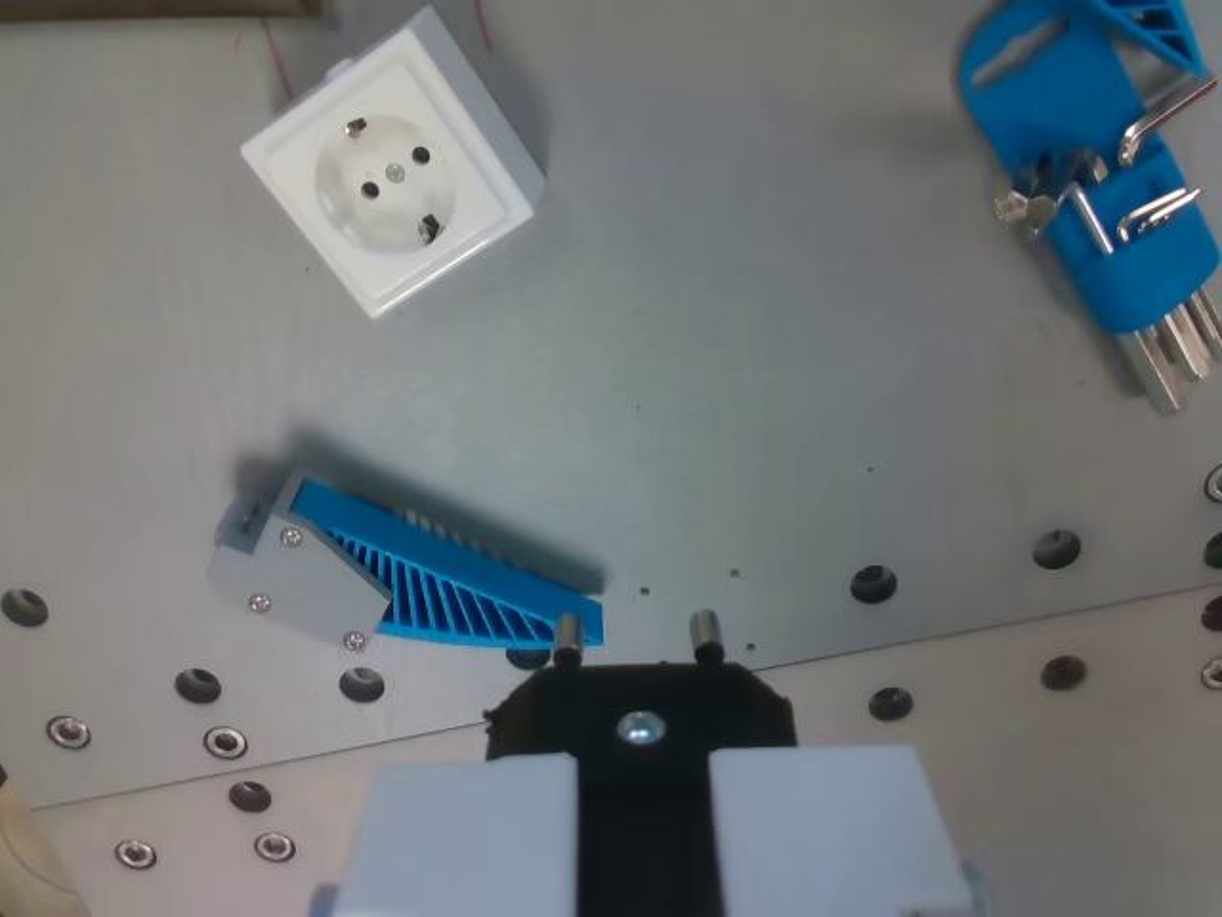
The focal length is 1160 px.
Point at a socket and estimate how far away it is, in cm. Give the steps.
Pixel: (401, 170)
Endpoints: (300, 230), (492, 102)
Apparent size = sqrt((492 - 300)^2 + (230 - 102)^2) = 231 px
True size: about 7.0 cm
Depth = focal length * true size / apparent size = 1160 * 7.0 / 231 = 35.2 cm
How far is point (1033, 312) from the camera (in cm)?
40.9
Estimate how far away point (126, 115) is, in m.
0.371
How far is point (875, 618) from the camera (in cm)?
46.6
